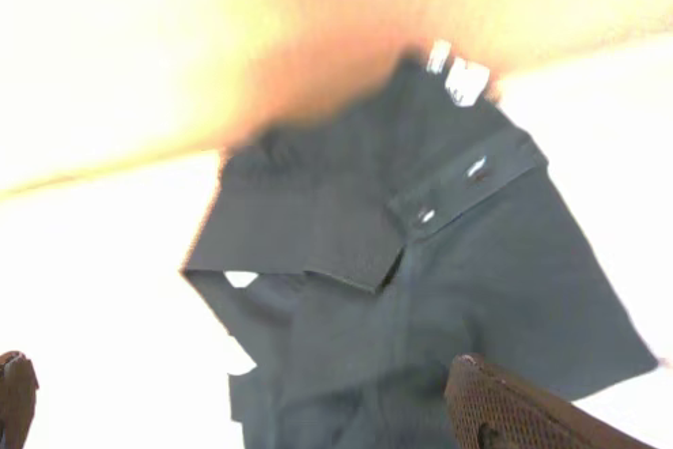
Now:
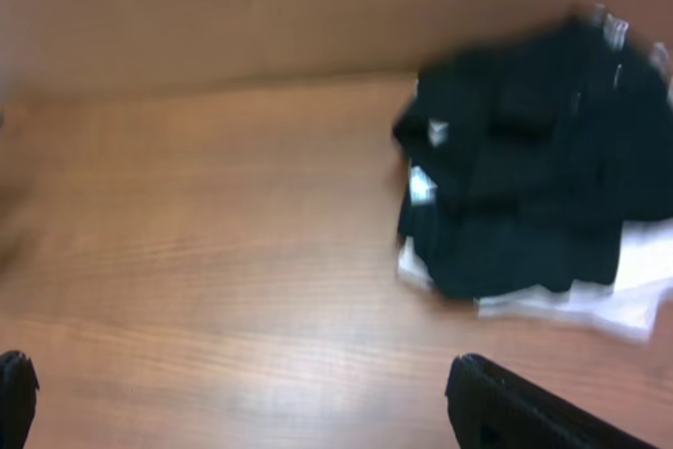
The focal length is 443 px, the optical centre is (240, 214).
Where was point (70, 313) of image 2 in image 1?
out of view
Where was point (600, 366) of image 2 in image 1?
out of view
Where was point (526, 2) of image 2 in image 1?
[347, 33]
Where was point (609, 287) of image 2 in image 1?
out of view
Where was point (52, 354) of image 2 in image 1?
out of view
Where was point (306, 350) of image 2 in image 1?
out of view
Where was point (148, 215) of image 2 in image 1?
out of view
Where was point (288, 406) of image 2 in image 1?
out of view
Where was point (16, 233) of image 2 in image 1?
out of view
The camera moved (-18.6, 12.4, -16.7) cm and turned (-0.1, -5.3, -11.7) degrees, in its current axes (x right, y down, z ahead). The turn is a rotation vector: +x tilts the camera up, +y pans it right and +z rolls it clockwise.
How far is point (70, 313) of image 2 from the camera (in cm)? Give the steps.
Match in image 1: out of view, so can't triangulate
Depth by eye ≈ 59.8 cm
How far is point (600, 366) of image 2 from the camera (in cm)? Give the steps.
Match in image 1: out of view, so can't triangulate
Depth by eye ≈ 43.7 cm
